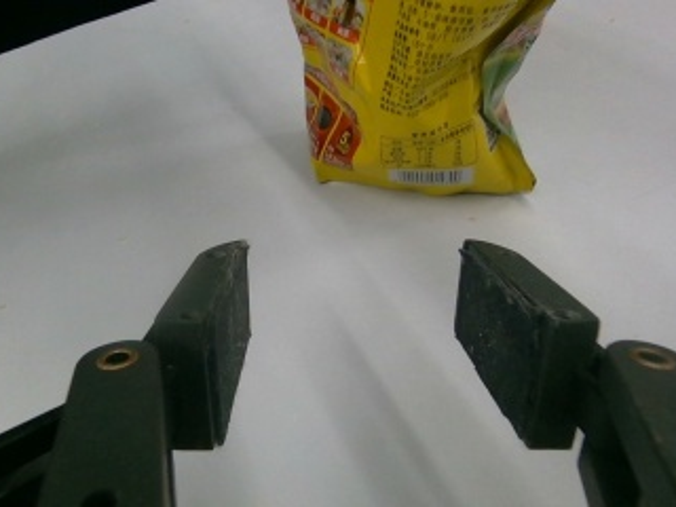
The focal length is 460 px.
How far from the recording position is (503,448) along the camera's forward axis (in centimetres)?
14.0

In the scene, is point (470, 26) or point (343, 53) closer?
point (470, 26)

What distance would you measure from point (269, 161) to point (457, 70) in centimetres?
10.9

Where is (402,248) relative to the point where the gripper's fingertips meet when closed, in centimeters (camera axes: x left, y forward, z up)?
(-2.2, 7.8, 0.9)

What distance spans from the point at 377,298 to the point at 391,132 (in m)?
0.06

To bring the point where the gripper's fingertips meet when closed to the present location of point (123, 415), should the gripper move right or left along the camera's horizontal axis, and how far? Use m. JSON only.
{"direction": "left", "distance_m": 0.030}

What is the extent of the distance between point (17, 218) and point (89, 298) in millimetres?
77

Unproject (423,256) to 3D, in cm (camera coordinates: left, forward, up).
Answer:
(-3.4, 18.7, -0.1)

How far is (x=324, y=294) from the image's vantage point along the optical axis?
0.18 meters

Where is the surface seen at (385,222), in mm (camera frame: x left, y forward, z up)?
(-20, 200, 13)

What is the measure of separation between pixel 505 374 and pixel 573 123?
18.9 cm

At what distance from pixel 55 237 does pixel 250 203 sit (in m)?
0.10

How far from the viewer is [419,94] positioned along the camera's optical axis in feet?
0.49

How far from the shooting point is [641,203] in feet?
0.64

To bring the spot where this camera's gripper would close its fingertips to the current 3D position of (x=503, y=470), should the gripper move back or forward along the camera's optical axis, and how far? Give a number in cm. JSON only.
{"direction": "forward", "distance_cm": 2.4}

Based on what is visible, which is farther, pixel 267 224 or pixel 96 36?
pixel 96 36

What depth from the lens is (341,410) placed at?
0.15 meters

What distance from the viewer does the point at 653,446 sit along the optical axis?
0.05 metres

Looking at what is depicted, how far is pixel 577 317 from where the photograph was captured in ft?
0.23

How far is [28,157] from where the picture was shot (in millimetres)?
255

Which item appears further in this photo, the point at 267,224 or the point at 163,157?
the point at 163,157

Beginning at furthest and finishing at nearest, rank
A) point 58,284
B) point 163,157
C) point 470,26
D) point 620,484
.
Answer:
point 163,157 > point 58,284 > point 470,26 > point 620,484

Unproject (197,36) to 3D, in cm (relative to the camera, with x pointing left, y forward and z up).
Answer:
(10.0, 32.1, 15.4)

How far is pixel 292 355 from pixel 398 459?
50mm

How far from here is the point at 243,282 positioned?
10.0 cm

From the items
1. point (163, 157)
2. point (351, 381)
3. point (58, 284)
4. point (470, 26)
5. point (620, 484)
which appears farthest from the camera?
point (163, 157)

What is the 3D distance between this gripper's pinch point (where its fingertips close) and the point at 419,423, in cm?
6.3
